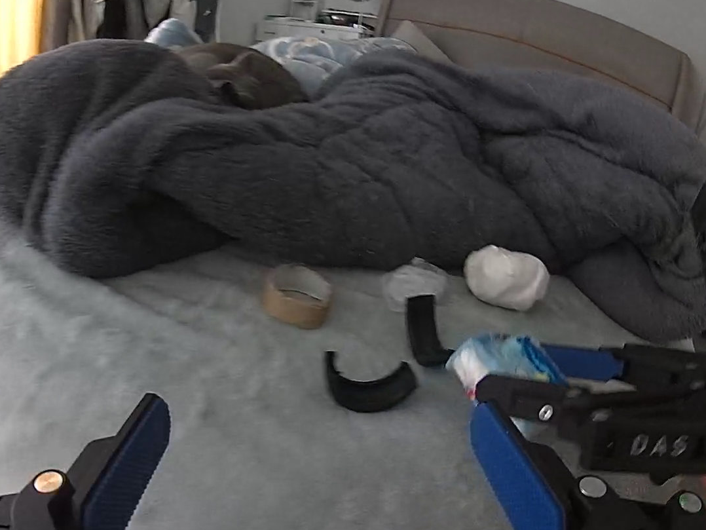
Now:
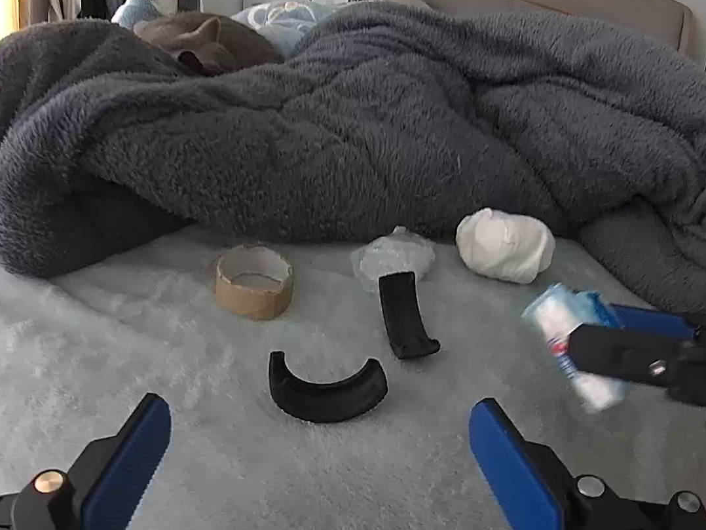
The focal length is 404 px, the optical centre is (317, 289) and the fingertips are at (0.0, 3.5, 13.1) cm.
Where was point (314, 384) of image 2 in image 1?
[354, 381]
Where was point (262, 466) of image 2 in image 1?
[316, 444]
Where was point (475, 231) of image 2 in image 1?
[482, 264]
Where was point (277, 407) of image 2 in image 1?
[327, 397]
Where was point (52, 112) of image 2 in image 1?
[129, 128]
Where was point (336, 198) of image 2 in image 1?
[367, 230]
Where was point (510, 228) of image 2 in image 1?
[512, 262]
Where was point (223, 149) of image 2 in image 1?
[278, 179]
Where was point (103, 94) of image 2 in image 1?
[176, 118]
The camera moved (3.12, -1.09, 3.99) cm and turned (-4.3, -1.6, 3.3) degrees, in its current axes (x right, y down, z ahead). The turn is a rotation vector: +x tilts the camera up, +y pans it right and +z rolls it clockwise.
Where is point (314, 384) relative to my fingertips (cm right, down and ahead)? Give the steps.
Match in image 1: (354, 381)
Lens distortion: small
With the camera's turn undone = (354, 381) rotated by (4.3, 1.6, -3.3) degrees = (369, 347)
Parallax in x = 369 − 314 = 55 px
Pixels from centre = 369 − 317 = 52 px
Depth = (focal length × move right − pixels from centre × move ahead) / parallax = (404 × 3.12 − 52 × 3.99) / 55 = (1260.48 − 207.48) / 55 = 1053 / 55 = 19.1 cm
Right of the camera = (x − centre x) × depth / focal length = (314 − 317) × 19.1 / 404 = -0.1 cm
Down from the camera = (y − centre y) × depth / focal length = (384 − 289) × 19.1 / 404 = 4.5 cm
From the fingertips = (right, down, depth) − fingertips = (-0.1, 4.5, 19.1) − (0.0, 3.5, 13.1) = (-0.1, 1.0, 6.0) cm
Would closing now pinch that exact spot? no
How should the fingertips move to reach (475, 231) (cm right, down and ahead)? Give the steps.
Match in image 1: (482, 264)
Lens distortion: too large to triangulate
Depth ≈ 25.6 cm
Right of the camera ≈ 10.6 cm
Down from the camera ≈ -3.9 cm
From the fingertips = (right, down, depth) − fingertips = (10.6, -3.9, 25.6) − (0.0, 3.5, 13.1) = (10.6, -7.4, 12.5) cm
Would closing now pinch that exact spot? no
